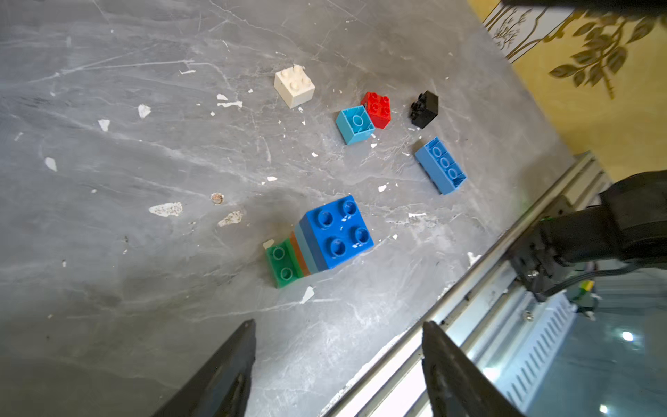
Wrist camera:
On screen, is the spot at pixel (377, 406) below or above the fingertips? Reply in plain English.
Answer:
In the frame, the spot at pixel (377, 406) is below the fingertips.
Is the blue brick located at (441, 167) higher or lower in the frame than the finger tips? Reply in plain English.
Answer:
In the frame, the blue brick located at (441, 167) appears higher than the finger tips.
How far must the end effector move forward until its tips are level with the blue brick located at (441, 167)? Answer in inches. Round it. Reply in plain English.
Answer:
Along the tool axis, the blue brick located at (441, 167) sits beyond the tool tip by 9 inches.
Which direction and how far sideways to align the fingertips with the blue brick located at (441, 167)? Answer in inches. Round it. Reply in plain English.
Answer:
The side offset from the fingertips to the blue brick located at (441, 167) works out to 5 inches to the right.
